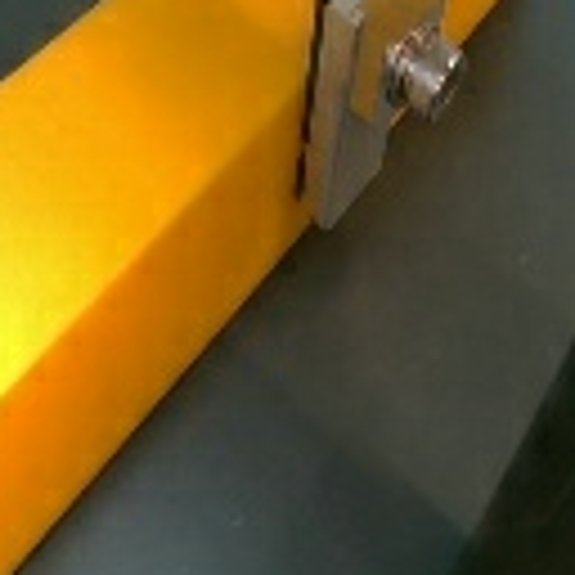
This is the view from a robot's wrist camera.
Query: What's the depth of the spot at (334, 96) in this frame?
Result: ~11.4cm
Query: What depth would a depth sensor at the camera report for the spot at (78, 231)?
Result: ~10.0cm
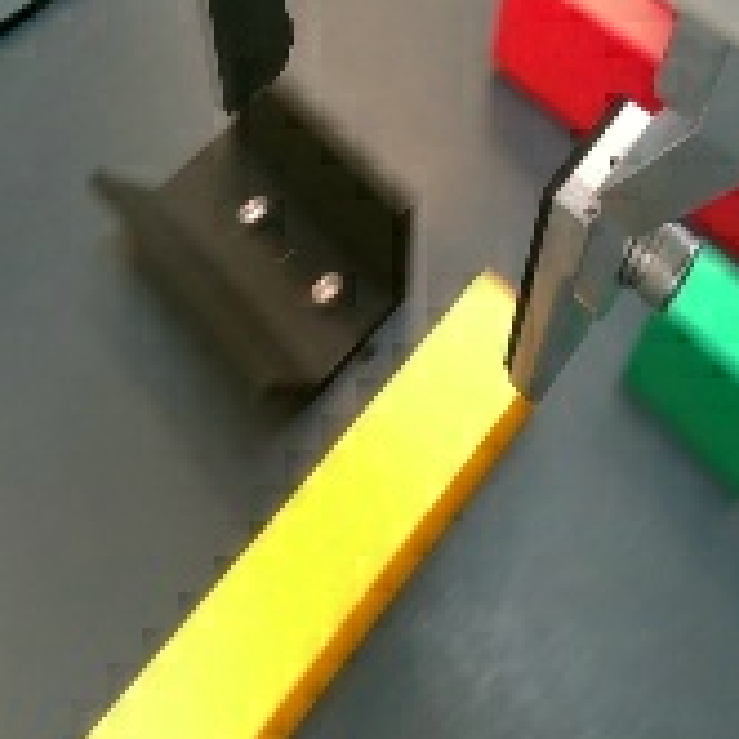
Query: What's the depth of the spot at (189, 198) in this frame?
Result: ~34.1cm
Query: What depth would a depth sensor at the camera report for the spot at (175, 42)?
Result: ~39.8cm
